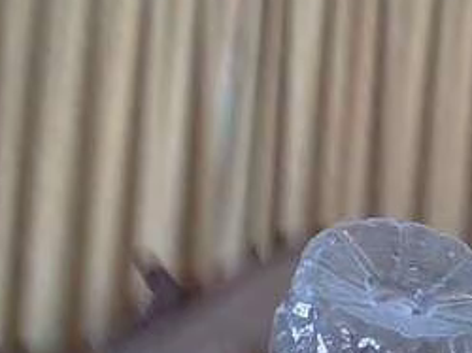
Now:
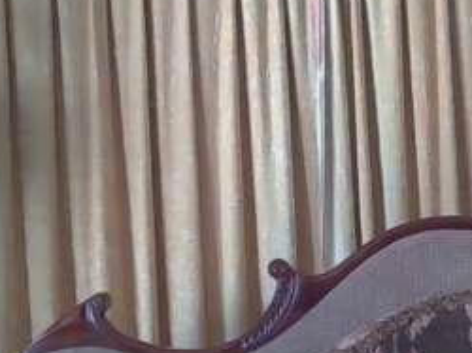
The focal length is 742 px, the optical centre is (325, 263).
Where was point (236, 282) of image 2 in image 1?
[108, 283]
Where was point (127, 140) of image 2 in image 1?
[0, 104]
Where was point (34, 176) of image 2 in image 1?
out of view
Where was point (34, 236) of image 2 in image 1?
out of view
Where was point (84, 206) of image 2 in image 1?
out of view
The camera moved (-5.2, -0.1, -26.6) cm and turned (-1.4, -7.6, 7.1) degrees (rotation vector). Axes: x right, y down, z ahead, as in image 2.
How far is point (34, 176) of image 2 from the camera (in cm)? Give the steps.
Same point in image 1: out of view, so can't triangulate
Estimated depth ≈ 279.0 cm
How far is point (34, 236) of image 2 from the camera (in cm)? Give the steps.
Same point in image 1: out of view, so can't triangulate
Estimated depth ≈ 280.1 cm
